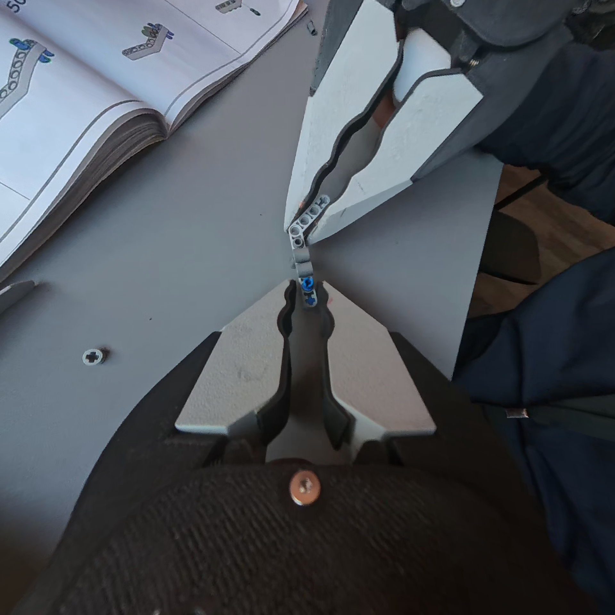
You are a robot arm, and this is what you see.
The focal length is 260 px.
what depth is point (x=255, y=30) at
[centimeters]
20.3 centimetres.
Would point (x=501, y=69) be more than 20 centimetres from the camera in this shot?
Nope.
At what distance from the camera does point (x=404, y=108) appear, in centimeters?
11.5 centimetres.
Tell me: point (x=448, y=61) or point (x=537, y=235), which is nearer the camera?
Point (x=448, y=61).
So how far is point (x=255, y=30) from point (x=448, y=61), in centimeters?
17.2 centimetres.
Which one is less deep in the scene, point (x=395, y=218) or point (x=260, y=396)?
Point (x=260, y=396).
